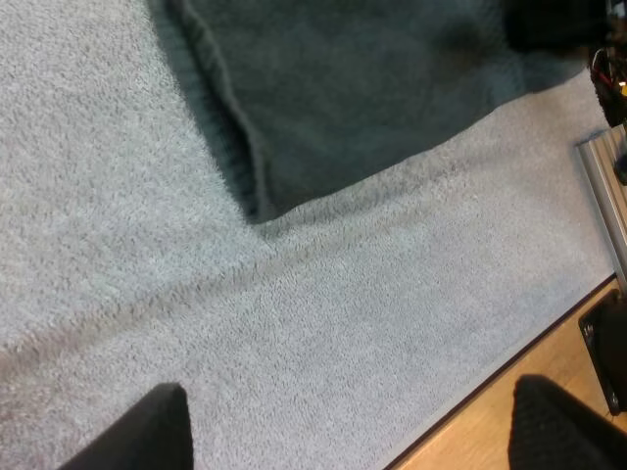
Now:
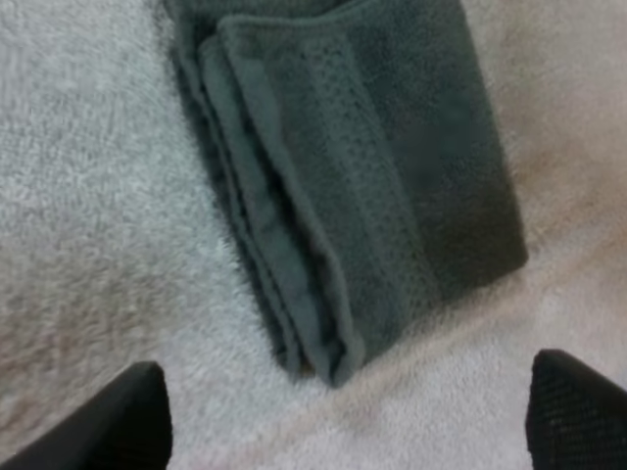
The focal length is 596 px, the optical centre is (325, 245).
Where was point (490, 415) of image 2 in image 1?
[424, 278]
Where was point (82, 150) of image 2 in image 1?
[103, 60]
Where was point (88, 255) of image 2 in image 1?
[112, 128]
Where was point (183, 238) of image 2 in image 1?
[176, 124]
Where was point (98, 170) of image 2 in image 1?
[114, 74]
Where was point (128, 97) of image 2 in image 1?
[131, 28]
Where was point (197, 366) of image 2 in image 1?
[193, 211]
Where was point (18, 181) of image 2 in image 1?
[63, 77]
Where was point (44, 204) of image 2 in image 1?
[81, 93]
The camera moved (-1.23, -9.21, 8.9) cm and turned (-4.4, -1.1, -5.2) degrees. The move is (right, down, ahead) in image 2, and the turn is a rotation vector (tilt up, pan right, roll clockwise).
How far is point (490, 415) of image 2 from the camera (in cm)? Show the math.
In image 1: (424, 278)
Lens distortion: small
Corrected for the turn = (424, 278) rotated by (4.4, 1.1, 5.2) degrees = (434, 242)
Shift in y = 242 - 415 = -173 px
Pixels from centre = 242 - 245 = -3 px
Depth = (focal length * move down - pixels from centre * move ahead) / shift = (596 * (-9.21) - (-3) * 8.9) / (-173) = (-5489.16 - (-26.7)) / (-173) = -5462.46 / (-173) = 31.6 cm
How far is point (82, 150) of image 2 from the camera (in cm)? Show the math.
In image 1: (103, 60)
Lens distortion: small
Corrected for the turn = (103, 60) rotated by (4.4, 1.1, 5.2) degrees = (130, -10)
Shift in y = -10 - 150 = -160 px
Pixels from centre = -10 - 245 = -255 px
Depth = (focal length * move down - pixels from centre * move ahead) / shift = (596 * (-9.21) - (-255) * 8.9) / (-160) = (-5489.16 - (-2269.5)) / (-160) = -3219.66 / (-160) = 20.1 cm
